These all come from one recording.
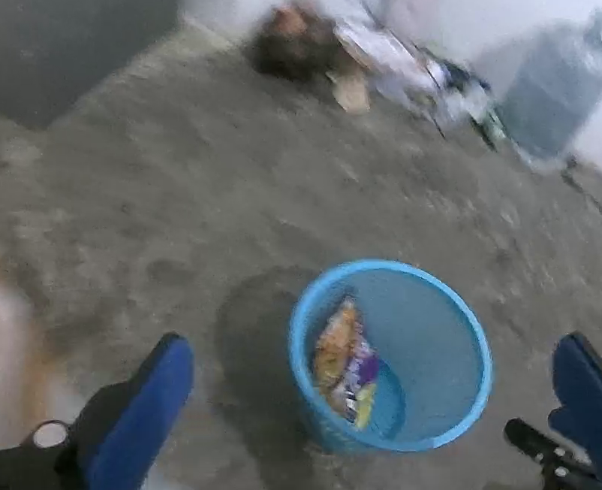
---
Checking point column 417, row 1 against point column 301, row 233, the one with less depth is point column 301, row 233.
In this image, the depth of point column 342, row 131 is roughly 105 cm.
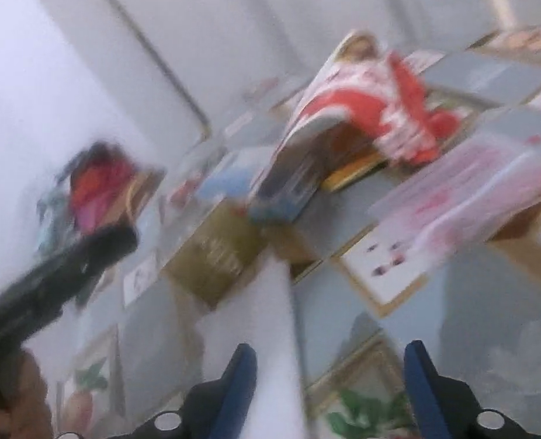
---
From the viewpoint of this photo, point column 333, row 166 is 28 cm away.
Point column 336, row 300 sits 20 cm from the camera.
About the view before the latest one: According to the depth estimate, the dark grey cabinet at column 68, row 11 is 78 cm from the camera.
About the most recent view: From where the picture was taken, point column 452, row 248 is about 18 cm away.
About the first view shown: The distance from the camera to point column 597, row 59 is 100 cm.
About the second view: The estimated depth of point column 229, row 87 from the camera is 116 cm.
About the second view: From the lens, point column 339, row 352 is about 18 cm away.
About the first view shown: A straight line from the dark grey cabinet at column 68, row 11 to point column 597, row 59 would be 132 cm long.
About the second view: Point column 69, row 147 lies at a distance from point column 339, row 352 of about 131 cm.
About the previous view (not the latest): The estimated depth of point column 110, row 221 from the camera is 75 cm.
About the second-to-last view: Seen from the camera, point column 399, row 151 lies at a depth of 106 cm.
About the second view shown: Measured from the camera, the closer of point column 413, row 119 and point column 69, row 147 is point column 413, row 119.
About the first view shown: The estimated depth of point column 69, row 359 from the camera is 58 cm.
